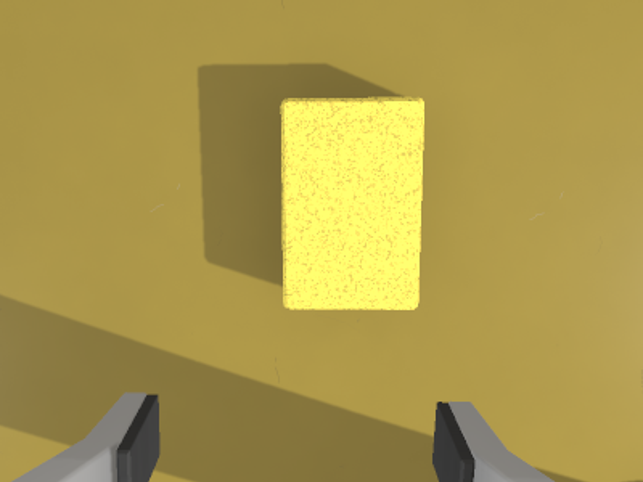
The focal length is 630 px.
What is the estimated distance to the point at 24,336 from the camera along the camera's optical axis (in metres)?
0.371

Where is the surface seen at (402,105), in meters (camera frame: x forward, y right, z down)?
(0.305, 0.039, -0.066)

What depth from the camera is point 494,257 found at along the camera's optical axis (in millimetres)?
359

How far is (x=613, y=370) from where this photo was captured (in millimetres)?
372

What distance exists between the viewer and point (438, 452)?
0.397 feet

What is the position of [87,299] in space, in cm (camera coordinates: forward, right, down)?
(36.6, -13.8, 3.5)

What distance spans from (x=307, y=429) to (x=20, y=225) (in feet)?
0.684

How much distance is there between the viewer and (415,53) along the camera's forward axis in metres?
0.337

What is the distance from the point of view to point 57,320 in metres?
0.369

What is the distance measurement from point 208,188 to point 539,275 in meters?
0.194

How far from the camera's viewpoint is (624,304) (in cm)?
36.4

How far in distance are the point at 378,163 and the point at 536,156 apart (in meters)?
0.097

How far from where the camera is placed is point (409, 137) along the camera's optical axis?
0.308 m

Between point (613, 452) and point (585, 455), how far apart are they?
0.053 feet
